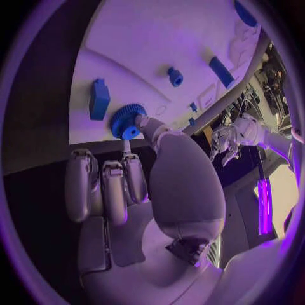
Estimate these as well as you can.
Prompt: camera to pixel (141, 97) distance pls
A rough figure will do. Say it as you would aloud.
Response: one hundred ten millimetres

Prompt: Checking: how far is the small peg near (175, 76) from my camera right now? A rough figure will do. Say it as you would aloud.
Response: seventy-one millimetres

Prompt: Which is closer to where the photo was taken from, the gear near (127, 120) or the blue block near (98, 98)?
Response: the blue block

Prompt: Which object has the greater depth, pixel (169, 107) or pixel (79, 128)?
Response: pixel (169, 107)

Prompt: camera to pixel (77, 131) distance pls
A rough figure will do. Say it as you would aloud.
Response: ninety-eight millimetres

